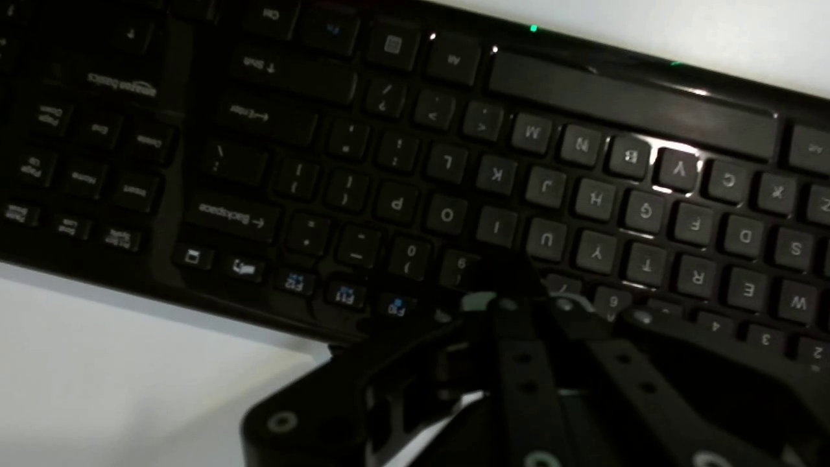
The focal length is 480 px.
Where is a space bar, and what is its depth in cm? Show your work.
Location: (658, 111)
Edge pixels: (492, 70), (775, 138)
Size in pixels = sqrt((775 - 492)^2 + (138 - 70)^2) = 291 px
True size: about 11.0 cm
Depth = focal length * true size / size in pixels = 480 * 11.0 / 291 = 18.1 cm
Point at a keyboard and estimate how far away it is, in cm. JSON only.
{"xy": [277, 157], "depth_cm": 17.8}
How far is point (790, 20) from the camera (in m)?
0.197
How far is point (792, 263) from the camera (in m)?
0.175
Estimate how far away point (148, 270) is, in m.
0.173
